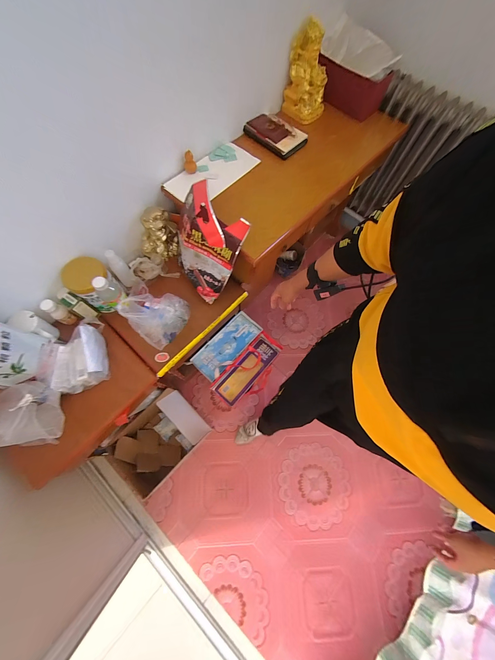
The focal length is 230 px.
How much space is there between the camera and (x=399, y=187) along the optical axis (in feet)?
4.256

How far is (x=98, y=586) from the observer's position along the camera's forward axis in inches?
30.25

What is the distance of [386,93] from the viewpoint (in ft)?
3.308

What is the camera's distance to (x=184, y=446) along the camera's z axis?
44.84 inches

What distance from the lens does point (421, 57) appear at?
933 millimetres

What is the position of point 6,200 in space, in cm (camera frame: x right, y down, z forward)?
(-69.3, -37.3, 66.7)

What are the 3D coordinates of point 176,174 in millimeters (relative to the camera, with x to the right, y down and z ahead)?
(-265, -580, 868)

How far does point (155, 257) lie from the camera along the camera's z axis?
93.4 cm

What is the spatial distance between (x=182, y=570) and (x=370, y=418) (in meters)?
1.256

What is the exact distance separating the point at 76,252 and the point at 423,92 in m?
1.548

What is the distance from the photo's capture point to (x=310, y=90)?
924mm

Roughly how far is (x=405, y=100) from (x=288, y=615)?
88.60 inches

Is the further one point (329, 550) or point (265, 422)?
point (329, 550)

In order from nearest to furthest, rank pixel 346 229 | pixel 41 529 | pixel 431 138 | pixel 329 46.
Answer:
pixel 41 529 → pixel 329 46 → pixel 431 138 → pixel 346 229

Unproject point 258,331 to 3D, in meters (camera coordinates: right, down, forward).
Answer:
(0.054, 0.005, 1.133)

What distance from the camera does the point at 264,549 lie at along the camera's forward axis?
105.3 centimetres

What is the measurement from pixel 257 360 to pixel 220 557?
88.7 centimetres

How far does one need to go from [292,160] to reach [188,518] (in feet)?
5.323

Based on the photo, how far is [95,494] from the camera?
1.020 meters

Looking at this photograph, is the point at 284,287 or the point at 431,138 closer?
the point at 284,287

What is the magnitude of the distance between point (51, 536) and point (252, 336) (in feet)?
3.375

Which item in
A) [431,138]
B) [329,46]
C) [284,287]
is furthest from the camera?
[431,138]

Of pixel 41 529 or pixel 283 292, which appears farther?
pixel 41 529
